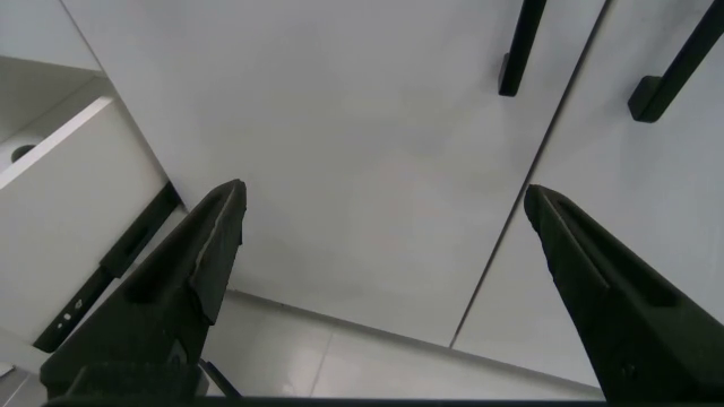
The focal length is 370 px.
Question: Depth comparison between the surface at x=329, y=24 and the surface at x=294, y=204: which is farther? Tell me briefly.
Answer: That would be the surface at x=294, y=204.

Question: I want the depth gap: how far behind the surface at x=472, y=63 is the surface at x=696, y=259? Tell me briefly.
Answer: My estimate is 0.064 m.

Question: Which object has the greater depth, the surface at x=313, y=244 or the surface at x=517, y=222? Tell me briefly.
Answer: The surface at x=313, y=244 lies farther out.

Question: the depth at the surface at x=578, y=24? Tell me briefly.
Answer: 0.210 m or so.

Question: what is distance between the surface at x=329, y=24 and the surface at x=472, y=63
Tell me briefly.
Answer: Estimated: 0.099 m.

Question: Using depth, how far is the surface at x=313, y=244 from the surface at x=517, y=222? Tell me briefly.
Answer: Just about 0.244 m.

